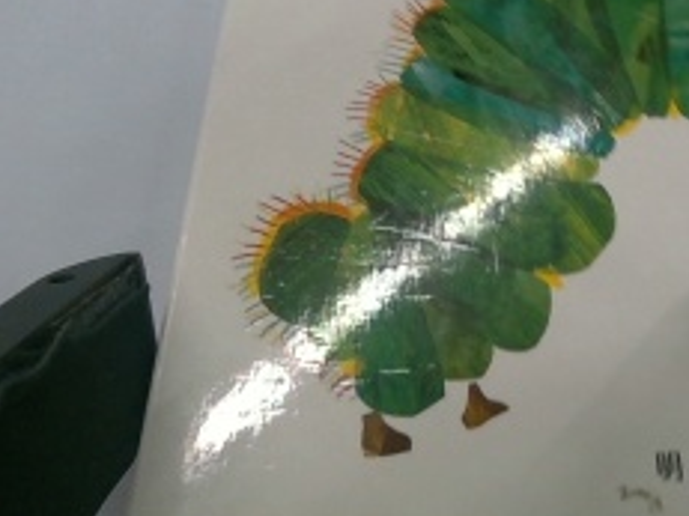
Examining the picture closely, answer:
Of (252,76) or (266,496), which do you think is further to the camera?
(252,76)

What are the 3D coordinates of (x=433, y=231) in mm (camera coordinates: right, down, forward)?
(13, -4, 92)

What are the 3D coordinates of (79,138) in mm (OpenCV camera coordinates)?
(-48, -22, 128)

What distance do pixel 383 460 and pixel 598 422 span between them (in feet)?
0.095

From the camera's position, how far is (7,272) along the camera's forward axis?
11.7 cm

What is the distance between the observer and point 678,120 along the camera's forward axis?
3.83 inches

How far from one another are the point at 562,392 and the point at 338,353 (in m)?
0.031

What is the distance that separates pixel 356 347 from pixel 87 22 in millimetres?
94

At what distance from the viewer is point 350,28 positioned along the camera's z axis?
4.17 inches

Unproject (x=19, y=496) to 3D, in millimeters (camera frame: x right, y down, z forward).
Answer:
(-31, 23, 66)

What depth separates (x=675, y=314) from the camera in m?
0.086

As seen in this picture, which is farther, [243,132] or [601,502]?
[243,132]

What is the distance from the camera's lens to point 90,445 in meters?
0.076

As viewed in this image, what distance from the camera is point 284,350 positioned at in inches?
3.45

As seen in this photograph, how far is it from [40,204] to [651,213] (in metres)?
0.103

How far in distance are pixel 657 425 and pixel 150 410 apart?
0.218 ft

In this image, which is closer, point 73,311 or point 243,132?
point 73,311

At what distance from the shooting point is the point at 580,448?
8.1 cm

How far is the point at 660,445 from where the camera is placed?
3.15 inches

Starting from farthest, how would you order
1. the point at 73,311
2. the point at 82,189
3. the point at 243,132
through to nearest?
the point at 82,189 → the point at 243,132 → the point at 73,311

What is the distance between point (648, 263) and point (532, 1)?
0.158 feet

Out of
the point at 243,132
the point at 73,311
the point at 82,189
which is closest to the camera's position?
the point at 73,311

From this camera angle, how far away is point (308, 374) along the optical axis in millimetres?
86
